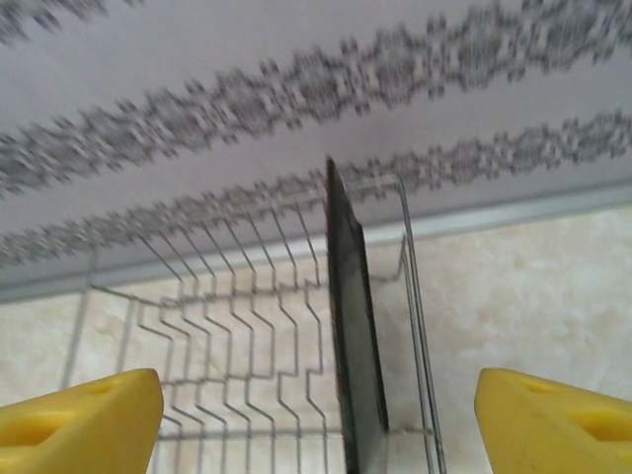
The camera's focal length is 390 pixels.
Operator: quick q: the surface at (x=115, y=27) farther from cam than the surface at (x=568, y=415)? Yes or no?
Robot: Yes
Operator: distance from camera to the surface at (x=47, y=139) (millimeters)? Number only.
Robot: 331
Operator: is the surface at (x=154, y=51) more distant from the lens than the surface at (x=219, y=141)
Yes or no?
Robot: No
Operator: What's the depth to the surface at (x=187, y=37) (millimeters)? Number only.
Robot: 255
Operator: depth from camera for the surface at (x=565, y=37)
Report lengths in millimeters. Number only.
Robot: 268
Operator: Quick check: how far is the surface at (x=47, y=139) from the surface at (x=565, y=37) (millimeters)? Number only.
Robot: 413
